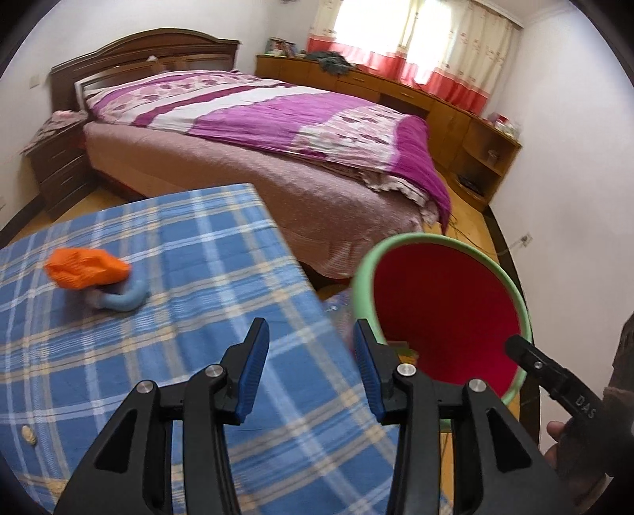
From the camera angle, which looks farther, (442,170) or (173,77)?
(442,170)

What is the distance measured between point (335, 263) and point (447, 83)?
2994mm

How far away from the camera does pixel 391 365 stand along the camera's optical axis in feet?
0.27

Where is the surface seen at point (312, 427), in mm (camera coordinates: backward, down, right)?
(-151, 123, -2)

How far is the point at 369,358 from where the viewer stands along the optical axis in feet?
0.29

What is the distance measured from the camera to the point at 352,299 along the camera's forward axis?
0.708 ft

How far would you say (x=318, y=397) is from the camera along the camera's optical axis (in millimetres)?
169

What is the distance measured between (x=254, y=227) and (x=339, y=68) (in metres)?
2.91

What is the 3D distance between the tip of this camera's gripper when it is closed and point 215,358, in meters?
0.10

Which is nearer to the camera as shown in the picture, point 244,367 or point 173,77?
point 244,367

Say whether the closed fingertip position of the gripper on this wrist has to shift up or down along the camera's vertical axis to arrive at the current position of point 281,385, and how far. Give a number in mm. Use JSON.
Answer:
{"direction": "down", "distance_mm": 61}

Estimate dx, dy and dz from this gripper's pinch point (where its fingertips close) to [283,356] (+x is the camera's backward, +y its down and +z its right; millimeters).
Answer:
(-58, 42, -25)

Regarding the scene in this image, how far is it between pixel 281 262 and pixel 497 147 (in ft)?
8.39

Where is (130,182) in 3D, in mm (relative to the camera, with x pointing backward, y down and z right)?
(-886, -384, -886)

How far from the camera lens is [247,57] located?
7.140ft

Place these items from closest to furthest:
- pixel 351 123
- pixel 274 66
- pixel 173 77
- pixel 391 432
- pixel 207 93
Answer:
pixel 391 432, pixel 351 123, pixel 207 93, pixel 173 77, pixel 274 66

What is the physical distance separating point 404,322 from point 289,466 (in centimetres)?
33.9

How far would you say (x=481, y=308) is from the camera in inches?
11.66

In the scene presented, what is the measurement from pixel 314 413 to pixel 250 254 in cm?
17.2

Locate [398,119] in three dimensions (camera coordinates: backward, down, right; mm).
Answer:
(-1212, -852, 502)

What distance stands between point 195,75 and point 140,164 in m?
1.33

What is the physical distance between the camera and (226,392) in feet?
0.23

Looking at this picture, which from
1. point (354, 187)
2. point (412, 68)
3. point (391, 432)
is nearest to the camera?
point (391, 432)

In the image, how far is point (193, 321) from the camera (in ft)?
0.62

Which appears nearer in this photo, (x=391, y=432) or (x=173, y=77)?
(x=391, y=432)

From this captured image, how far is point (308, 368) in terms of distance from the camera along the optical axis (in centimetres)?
18.5

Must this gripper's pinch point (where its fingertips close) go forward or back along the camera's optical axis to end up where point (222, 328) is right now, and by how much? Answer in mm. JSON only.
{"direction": "forward", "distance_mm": 62}
